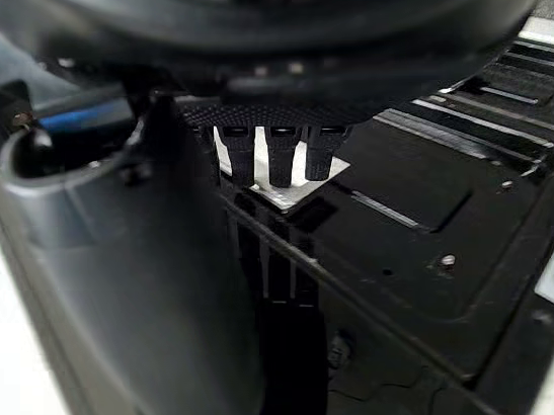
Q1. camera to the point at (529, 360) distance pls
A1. 0.119 metres

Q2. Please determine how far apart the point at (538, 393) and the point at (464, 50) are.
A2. 0.130 metres

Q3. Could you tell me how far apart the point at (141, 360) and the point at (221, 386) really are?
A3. 0.019 metres

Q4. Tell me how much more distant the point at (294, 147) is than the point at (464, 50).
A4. 0.086 metres

